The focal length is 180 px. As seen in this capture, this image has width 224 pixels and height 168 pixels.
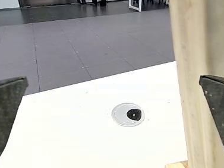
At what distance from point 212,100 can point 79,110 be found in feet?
0.91

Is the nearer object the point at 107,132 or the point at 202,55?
the point at 202,55

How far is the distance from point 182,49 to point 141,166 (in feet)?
0.59

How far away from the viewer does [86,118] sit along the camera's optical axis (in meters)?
0.32

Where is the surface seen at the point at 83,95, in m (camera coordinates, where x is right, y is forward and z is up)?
(-0.058, 0.372, -0.023)

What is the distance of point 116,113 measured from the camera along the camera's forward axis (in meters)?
0.32

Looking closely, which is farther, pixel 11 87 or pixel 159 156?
pixel 159 156

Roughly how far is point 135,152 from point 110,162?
0.120ft

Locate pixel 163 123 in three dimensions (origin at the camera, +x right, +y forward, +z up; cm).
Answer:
(8.5, 29.4, -6.5)

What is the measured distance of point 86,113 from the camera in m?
0.33

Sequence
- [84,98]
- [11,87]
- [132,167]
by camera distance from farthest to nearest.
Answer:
[84,98] > [132,167] > [11,87]

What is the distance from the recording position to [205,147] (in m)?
0.12

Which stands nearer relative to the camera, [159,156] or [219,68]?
[219,68]

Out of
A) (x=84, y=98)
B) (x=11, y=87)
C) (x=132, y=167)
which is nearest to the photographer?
(x=11, y=87)

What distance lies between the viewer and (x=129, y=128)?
28.9 centimetres

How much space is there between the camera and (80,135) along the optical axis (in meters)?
0.28

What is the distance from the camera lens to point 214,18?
0.286 ft

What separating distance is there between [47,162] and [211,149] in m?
0.21

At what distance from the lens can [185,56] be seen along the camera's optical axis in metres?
0.10

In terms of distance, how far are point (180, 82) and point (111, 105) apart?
0.23 meters

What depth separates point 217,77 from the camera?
83 millimetres

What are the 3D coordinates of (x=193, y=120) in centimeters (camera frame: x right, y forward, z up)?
(5.6, 12.1, -2.5)

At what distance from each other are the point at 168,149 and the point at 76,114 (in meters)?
0.16
